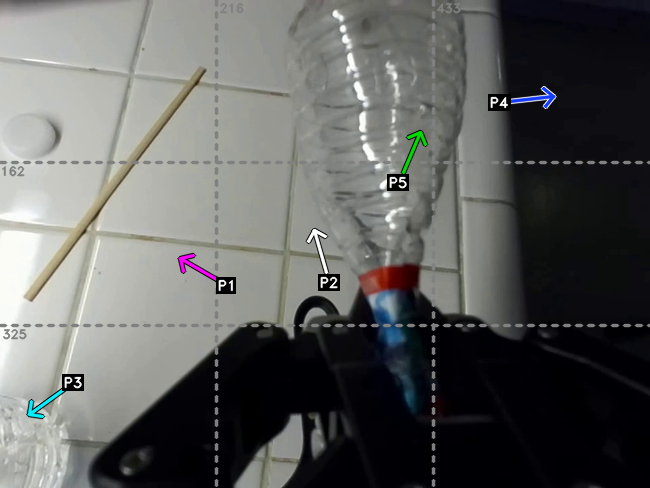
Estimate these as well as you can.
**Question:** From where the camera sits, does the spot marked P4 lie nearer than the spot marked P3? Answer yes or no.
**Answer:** no

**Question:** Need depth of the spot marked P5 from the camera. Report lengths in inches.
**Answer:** 5.6

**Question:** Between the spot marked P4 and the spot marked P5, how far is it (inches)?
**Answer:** 62.5

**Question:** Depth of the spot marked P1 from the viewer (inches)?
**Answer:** 11.3

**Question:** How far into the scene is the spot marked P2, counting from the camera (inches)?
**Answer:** 12.0

